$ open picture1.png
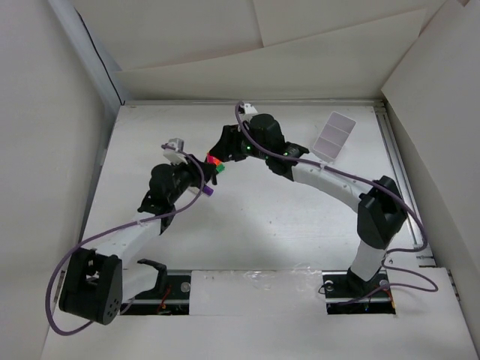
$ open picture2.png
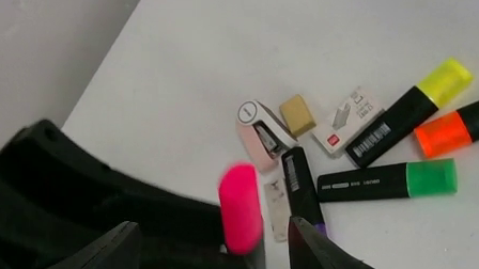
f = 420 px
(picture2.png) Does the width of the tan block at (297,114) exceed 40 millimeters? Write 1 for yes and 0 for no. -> 0
